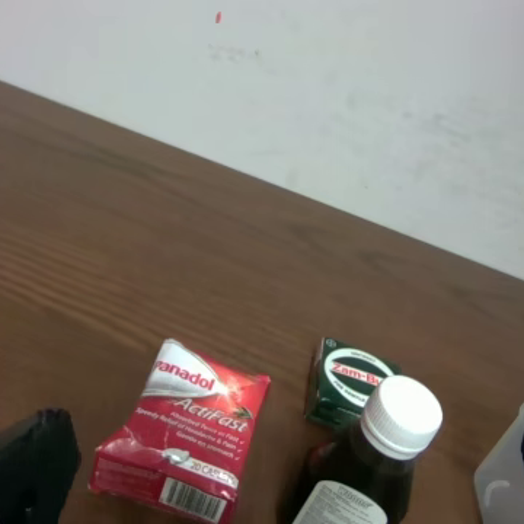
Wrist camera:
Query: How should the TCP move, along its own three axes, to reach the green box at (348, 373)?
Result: right by 4.2 cm / down by 14.3 cm / forward by 19.3 cm
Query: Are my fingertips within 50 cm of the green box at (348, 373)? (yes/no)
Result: yes
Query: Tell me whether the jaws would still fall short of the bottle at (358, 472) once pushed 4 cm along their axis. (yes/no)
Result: yes
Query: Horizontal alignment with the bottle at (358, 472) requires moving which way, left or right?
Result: right
